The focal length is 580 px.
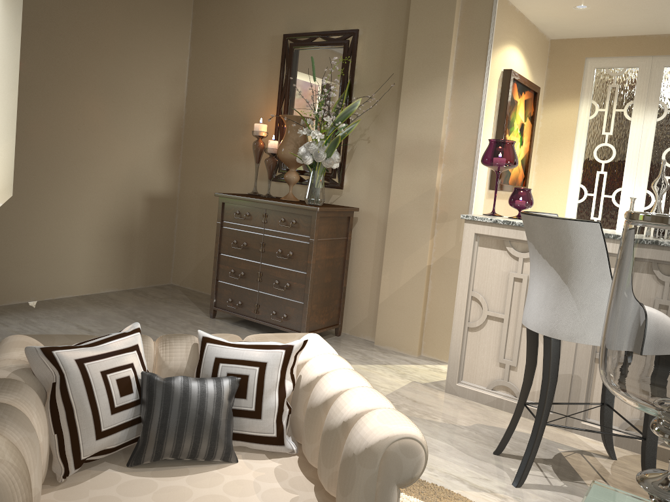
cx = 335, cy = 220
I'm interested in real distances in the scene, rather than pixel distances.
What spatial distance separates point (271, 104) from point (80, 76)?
4.10 feet

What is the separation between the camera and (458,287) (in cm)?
278

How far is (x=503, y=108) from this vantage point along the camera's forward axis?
10.8ft

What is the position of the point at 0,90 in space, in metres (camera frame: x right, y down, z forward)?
(-2.07, -0.80, 3.59)

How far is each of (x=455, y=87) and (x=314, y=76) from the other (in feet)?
2.63

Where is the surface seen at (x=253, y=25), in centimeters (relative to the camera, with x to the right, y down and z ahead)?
(-58, -137, 410)

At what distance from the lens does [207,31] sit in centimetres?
437

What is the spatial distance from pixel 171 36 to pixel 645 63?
10.8ft

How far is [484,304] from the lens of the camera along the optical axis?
2.73 m

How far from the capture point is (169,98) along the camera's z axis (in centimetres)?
438

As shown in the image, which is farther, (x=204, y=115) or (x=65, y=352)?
(x=204, y=115)

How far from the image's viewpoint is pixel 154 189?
437 centimetres

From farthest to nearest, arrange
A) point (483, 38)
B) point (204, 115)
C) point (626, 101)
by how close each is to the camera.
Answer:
point (204, 115) → point (626, 101) → point (483, 38)

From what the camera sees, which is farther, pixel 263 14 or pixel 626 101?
pixel 263 14

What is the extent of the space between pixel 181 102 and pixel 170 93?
12 cm

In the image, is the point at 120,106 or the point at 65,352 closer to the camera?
the point at 65,352

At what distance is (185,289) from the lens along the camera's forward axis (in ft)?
14.7

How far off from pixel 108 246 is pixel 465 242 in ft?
8.56

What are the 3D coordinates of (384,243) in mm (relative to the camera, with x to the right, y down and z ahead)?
(300, 143, 3515)

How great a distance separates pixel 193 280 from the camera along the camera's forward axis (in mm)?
4482

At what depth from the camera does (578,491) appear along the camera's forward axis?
200 cm

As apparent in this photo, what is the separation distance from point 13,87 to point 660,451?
385 cm

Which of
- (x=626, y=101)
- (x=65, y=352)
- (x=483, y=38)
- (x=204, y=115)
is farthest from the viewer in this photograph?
(x=204, y=115)
